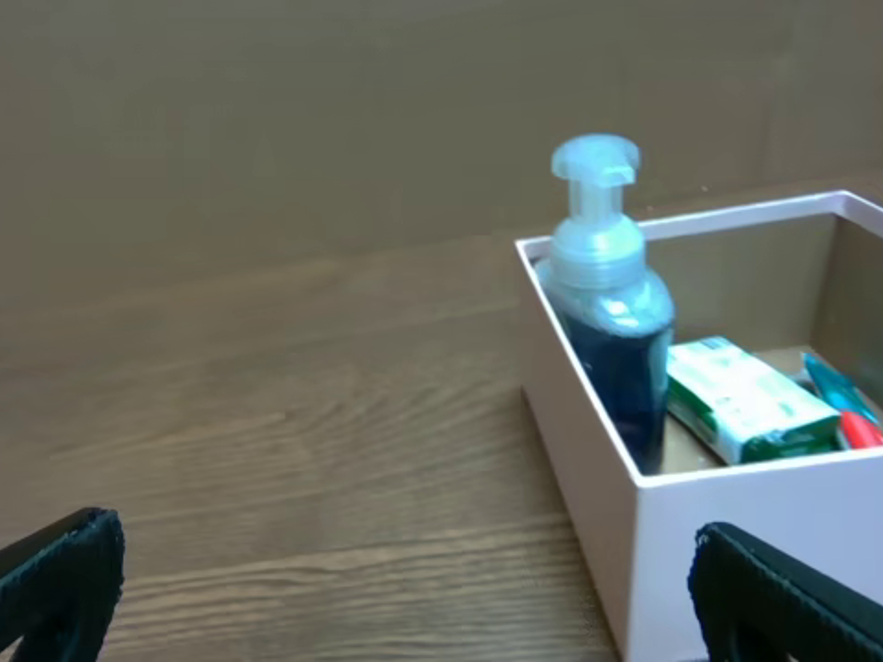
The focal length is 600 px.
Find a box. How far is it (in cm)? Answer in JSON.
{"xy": [810, 273], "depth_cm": 34.9}
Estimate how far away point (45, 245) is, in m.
0.586
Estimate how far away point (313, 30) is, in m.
0.501
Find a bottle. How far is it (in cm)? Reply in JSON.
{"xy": [609, 296], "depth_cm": 26.3}
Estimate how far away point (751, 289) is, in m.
0.353
